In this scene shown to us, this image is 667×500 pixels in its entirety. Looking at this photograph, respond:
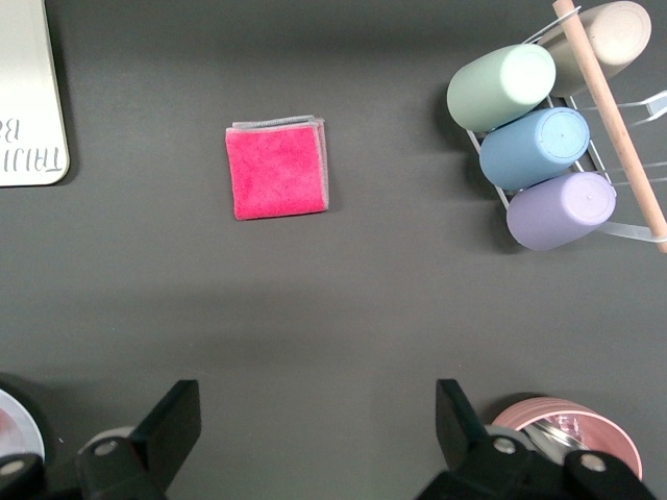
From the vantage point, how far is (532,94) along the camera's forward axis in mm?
355

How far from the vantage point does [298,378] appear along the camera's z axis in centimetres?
57.0

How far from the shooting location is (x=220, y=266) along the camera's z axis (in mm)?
543

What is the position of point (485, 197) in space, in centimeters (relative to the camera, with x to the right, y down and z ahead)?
(19.4, -7.1, 52.6)

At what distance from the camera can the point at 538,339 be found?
55.8cm

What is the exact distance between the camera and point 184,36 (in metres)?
0.495

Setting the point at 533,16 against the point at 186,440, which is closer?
the point at 186,440

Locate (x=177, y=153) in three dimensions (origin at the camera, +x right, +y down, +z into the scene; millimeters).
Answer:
(-205, -126, 518)

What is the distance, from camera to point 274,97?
1.660ft

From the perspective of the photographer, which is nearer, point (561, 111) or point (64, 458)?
point (561, 111)

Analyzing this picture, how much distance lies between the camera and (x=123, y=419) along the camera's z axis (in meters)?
0.583

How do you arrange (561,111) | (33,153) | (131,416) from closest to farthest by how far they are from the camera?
(561,111) → (33,153) → (131,416)

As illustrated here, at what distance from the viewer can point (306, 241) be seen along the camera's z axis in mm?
537

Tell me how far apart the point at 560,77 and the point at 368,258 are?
0.978 feet

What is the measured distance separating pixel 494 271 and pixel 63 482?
0.524m

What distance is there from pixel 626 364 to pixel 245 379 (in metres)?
0.540

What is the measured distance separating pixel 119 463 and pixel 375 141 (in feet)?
1.534

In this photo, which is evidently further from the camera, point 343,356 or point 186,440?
point 343,356

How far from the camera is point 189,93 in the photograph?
50.6 cm

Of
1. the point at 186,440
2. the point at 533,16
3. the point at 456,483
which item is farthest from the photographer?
the point at 533,16

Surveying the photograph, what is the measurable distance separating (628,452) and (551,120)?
1.385ft

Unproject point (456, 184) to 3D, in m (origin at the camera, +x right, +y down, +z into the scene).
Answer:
(0.156, -0.086, 0.523)

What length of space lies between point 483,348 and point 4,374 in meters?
0.683
